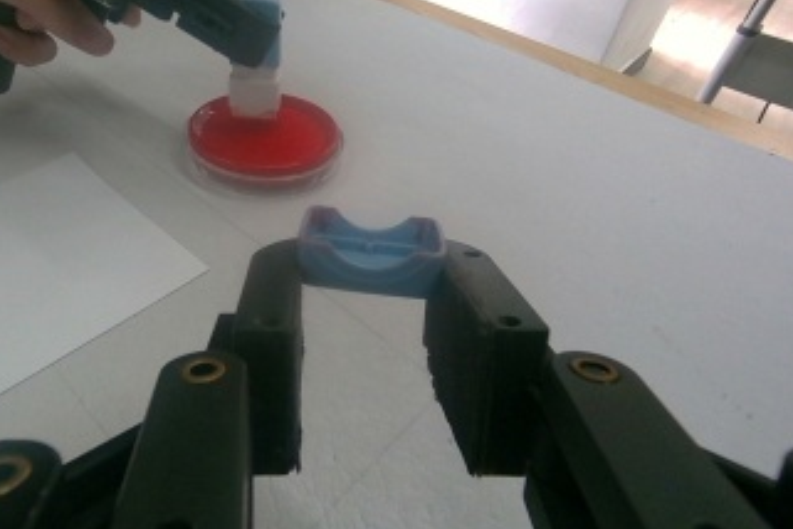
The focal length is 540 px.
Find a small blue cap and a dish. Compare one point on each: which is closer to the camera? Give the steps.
Small blue cap: pixel (369, 248), depth ≈ 8.2 cm
Dish: pixel (268, 144), depth ≈ 26.2 cm
Depths: 8.2 < 26.2
Answer: small blue cap
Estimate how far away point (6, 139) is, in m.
0.268
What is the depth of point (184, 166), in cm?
26.5
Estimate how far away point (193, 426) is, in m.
0.055
